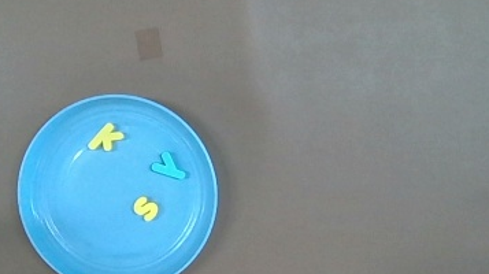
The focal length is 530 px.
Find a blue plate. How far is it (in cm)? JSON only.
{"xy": [69, 233], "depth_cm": 54.6}
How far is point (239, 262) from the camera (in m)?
0.552
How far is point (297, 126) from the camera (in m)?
0.535
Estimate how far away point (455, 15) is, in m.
0.519
